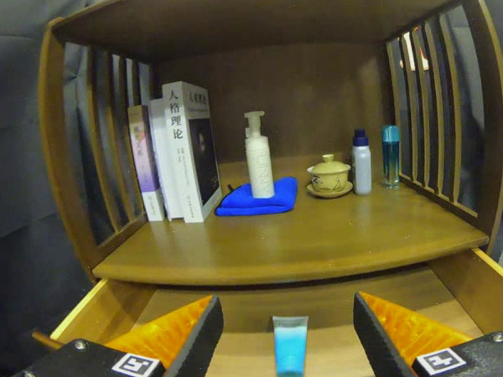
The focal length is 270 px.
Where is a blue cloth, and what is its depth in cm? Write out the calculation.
Location: (240, 204)
Edges: (218, 205), (296, 192)
Span in pixels = √((296 − 218)² + (205 − 192)²) = 79 px
True span ≈ 14.4 cm
Depth = focal length × true span ÷ span in pixels = 270 × 14.4 ÷ 79 = 49.2 cm
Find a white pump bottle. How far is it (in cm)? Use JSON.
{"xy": [259, 161], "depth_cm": 49.5}
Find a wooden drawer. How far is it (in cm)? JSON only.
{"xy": [456, 288], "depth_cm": 30.7}
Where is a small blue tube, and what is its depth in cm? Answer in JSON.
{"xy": [288, 326], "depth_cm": 30.7}
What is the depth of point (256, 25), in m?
0.391
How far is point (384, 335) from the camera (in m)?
0.094
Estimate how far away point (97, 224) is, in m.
0.801
